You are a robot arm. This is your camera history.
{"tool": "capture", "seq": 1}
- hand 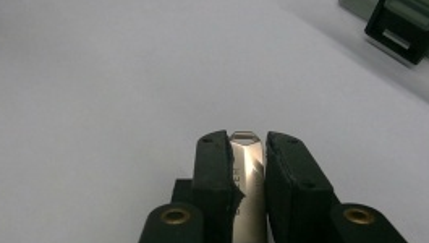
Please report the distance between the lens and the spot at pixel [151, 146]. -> about 5.1 inches
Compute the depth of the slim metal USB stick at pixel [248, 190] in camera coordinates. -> about 3.5 inches
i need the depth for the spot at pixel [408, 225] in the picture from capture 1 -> about 4.4 inches
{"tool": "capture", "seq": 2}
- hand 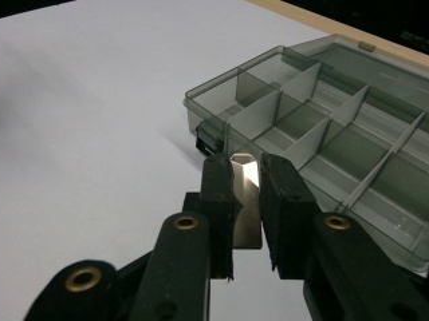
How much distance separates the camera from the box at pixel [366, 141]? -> about 8.1 inches
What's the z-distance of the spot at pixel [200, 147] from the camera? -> about 9.6 inches
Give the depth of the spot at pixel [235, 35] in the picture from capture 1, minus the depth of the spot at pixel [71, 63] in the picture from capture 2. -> -7.0 inches
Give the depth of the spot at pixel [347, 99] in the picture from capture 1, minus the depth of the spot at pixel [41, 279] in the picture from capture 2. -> -1.4 inches
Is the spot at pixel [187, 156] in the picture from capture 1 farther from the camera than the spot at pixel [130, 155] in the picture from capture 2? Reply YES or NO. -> NO
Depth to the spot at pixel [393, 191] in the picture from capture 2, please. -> about 8.4 inches
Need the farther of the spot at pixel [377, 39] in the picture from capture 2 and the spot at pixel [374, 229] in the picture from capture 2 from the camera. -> the spot at pixel [377, 39] in the picture from capture 2
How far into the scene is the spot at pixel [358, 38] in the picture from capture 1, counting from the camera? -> about 6.4 inches
